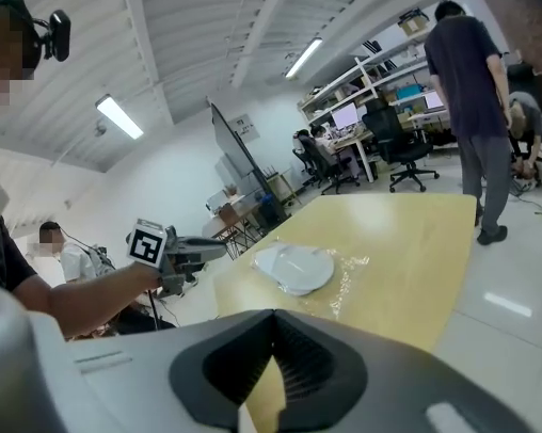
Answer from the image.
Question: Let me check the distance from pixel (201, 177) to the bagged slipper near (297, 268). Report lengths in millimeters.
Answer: 3307mm

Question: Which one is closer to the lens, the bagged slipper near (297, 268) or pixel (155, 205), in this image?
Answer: The bagged slipper near (297, 268)

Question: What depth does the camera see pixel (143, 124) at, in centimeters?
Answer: 237.5cm

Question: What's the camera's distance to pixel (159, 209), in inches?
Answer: 113.7in

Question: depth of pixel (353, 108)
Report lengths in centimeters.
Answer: 238.5cm

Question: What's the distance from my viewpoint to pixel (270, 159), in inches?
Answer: 138.0in

